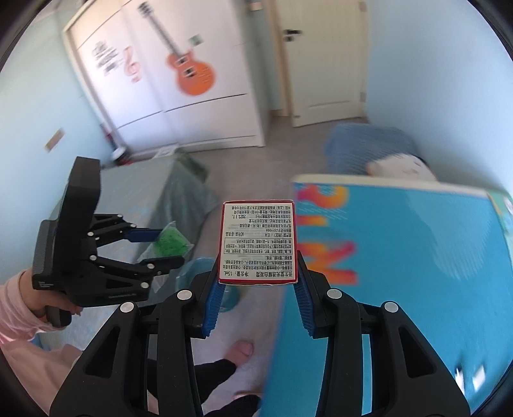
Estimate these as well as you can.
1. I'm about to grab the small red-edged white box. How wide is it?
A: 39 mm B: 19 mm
A
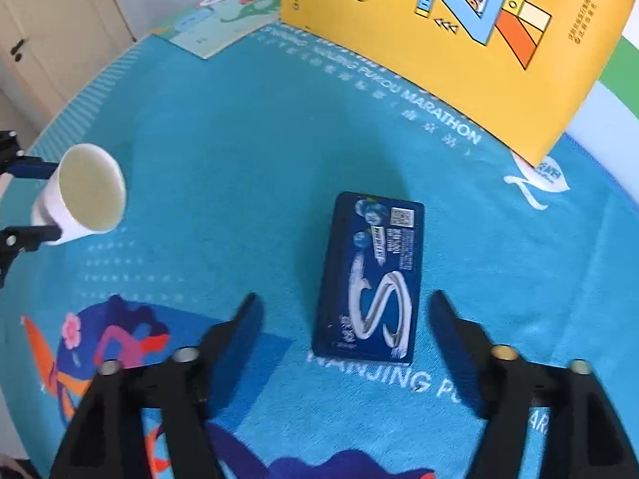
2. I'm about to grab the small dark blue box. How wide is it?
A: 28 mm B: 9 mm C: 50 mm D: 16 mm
C
